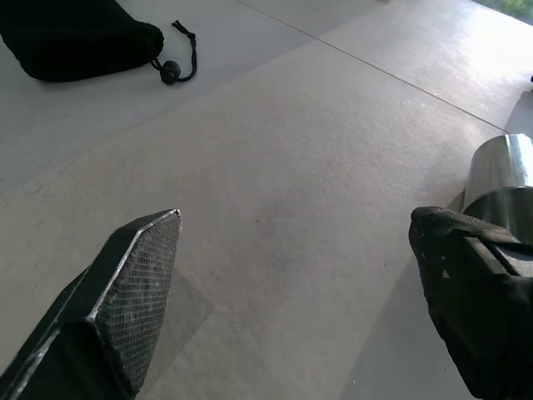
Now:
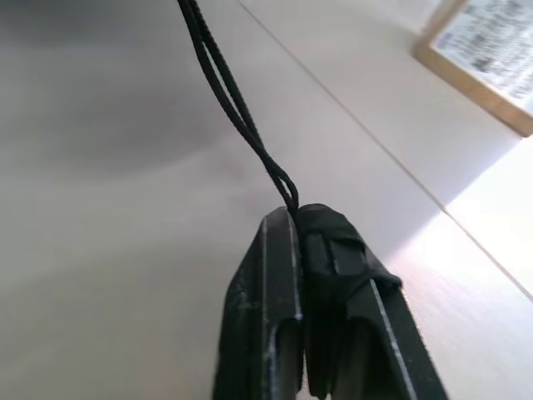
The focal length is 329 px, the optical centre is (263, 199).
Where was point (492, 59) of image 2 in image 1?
out of view
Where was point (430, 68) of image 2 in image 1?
out of view
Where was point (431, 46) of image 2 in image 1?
out of view
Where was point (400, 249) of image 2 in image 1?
[287, 54]
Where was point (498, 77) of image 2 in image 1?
out of view
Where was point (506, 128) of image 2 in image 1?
out of view
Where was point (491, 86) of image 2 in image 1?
out of view
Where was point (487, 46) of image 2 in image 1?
out of view
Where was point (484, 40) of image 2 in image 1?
out of view
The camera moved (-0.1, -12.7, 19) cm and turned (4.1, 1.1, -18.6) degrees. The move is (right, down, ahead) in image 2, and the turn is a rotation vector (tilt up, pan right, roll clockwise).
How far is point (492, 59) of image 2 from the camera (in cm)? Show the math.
Match in image 1: out of view, so can't triangulate
Depth: about 24.8 cm
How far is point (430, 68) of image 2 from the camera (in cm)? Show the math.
Match in image 1: out of view, so can't triangulate
Depth: about 26.5 cm
